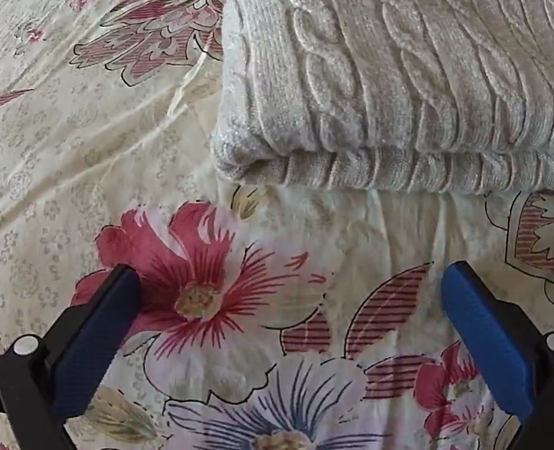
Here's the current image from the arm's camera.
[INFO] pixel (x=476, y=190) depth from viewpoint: 4.7 inches
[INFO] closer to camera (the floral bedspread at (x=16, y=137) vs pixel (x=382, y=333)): pixel (x=382, y=333)
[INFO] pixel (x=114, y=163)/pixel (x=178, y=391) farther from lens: pixel (x=114, y=163)
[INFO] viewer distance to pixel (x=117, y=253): 4.7 inches
